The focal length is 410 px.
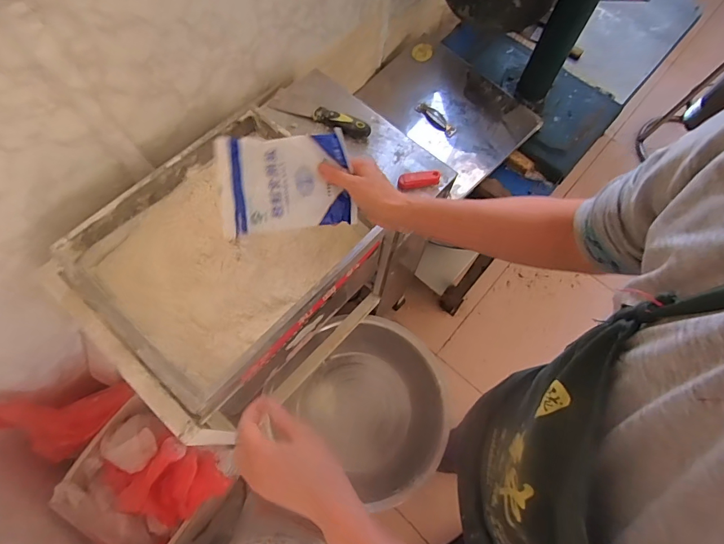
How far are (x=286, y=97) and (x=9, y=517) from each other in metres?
0.89

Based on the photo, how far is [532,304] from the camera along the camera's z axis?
4.295ft

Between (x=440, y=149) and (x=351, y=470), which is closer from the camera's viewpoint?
(x=440, y=149)

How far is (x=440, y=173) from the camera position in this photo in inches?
28.36

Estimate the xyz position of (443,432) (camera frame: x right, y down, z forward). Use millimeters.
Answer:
(210, 413, 1066)

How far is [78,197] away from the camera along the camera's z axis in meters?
0.65

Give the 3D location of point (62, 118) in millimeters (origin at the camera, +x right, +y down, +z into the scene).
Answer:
(-390, -199, 539)

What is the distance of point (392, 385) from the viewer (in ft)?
3.87

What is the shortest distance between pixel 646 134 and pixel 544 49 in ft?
3.44

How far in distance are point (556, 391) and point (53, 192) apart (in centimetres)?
70.4

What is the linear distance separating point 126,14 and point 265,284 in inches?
16.00

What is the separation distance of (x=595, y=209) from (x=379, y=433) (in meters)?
0.95

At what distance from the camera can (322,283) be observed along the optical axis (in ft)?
1.92

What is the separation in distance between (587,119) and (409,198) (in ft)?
2.52

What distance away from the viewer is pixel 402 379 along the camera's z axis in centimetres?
117.7

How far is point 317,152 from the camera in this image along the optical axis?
51.5cm

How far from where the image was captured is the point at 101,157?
63.1 cm

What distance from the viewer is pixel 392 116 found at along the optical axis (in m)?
1.11

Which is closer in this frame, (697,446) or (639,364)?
(697,446)

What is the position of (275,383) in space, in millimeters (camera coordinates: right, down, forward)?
(-199, 256, 952)

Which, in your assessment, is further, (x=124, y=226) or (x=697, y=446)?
(x=124, y=226)

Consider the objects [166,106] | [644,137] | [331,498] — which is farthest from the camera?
[644,137]

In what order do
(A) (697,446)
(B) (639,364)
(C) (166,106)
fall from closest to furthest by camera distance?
(A) (697,446), (B) (639,364), (C) (166,106)
